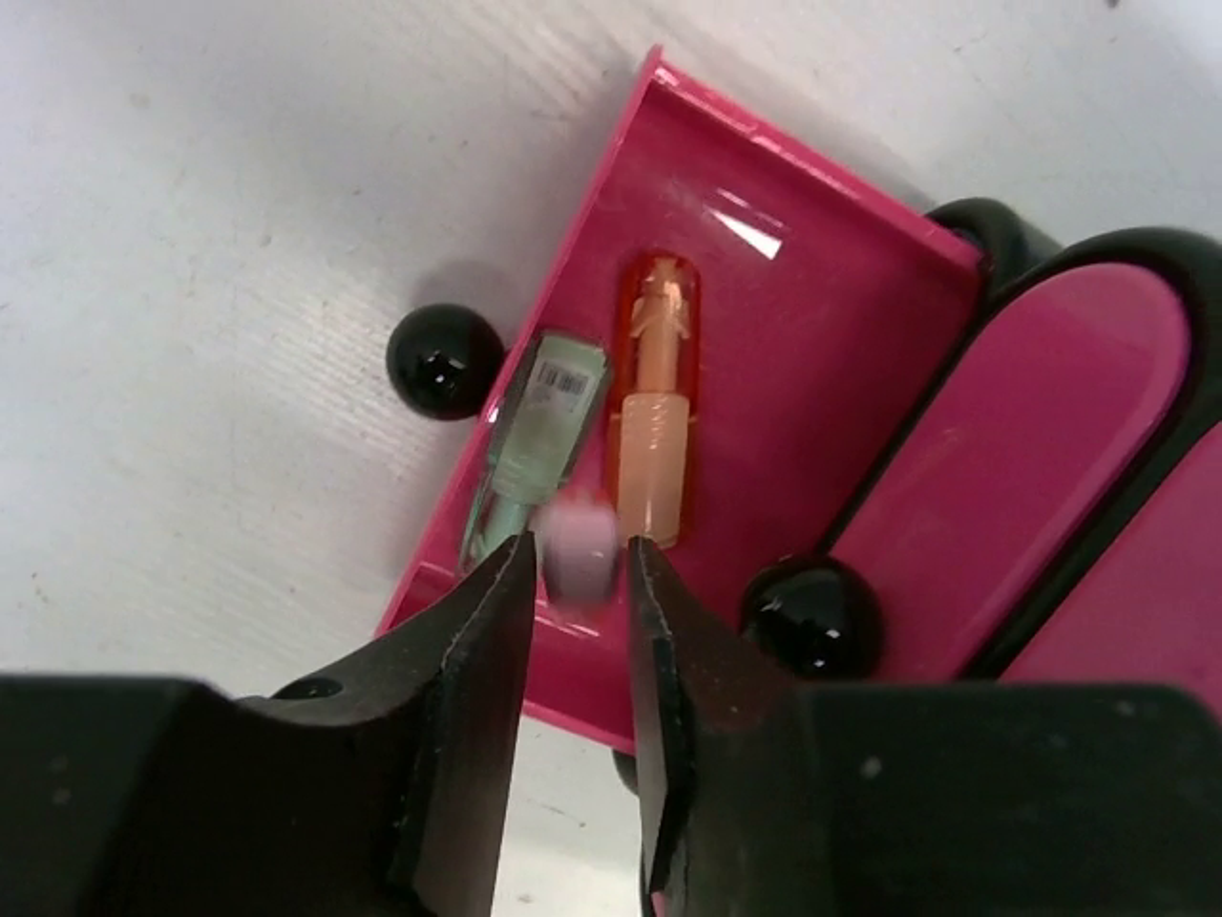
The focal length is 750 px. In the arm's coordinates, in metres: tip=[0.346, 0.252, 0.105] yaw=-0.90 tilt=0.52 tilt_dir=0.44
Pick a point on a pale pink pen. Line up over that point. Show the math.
Pale pink pen: at (579, 533)
Where the gripper would land: (579, 552)
Offset right in the picture: about 0.000 m
Offset up in the picture: about 0.009 m
Picture right, in the arm's axes = (cos(yaw), sin(yaw)) = (cos(-0.90), sin(-0.90)) = (0.622, -0.783)
Picture up, in the arm's axes = (-sin(yaw), cos(yaw)) = (0.783, 0.622)
Move = offset right * picture right + offset up * picture up = 0.000 * (0.622, -0.783) + 0.009 * (0.783, 0.622) = (0.007, 0.006) m
Target = tip + move = (0.346, 0.252) + (0.007, 0.006) = (0.353, 0.258) m
Distance to move = sqrt(0.007^2 + 0.006^2) = 0.009 m
Lined up before the move (within 0.02 m)? 0.009 < 0.02, so yes
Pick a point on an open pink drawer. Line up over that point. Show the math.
Open pink drawer: at (802, 362)
Where the gripper would land: (579, 552)
Offset right in the picture: about 0.073 m
Offset up in the picture: about 0.019 m
Picture right, in the arm's axes = (cos(yaw), sin(yaw)) = (cos(-0.90), sin(-0.90)) = (0.622, -0.783)
Picture up, in the arm's axes = (-sin(yaw), cos(yaw)) = (0.783, 0.622)
Move = offset right * picture right + offset up * picture up = 0.073 * (0.622, -0.783) + 0.019 * (0.783, 0.622) = (0.060, -0.045) m
Target = tip + move = (0.346, 0.252) + (0.060, -0.045) = (0.406, 0.207) m
Distance to move = sqrt(0.060^2 + (-0.045)^2) = 0.075 m
Lined up before the move (within 0.02 m)? 0.075 >= 0.02, so no
